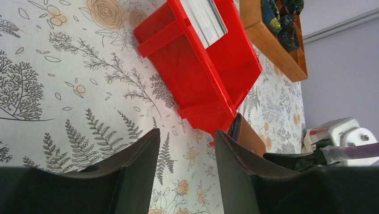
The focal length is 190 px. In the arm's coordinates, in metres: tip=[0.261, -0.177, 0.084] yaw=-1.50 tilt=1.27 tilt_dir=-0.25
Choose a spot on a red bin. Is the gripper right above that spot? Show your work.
Red bin: at (201, 67)
Where the gripper would land: (135, 140)
Error right in the image ≈ 0.028 m
Error up in the image ≈ 0.070 m
Image right, in the arm's axes = (cos(yaw), sin(yaw)) = (cos(-1.50), sin(-1.50)) = (0.071, -0.997)
Image up, in the arm's axes = (-sin(yaw), cos(yaw)) = (0.997, 0.071)
Move = error right × image right + error up × image up = 0.028 × (0.071, -0.997) + 0.070 × (0.997, 0.071) = (0.072, -0.023) m
Goal = tip + move = (0.261, -0.177) + (0.072, -0.023) = (0.333, -0.200) m
Length of the move = √(0.072² + (-0.023)²) = 0.076 m
Lined up (within 0.02 m)? 0.076 ≥ 0.02, so no
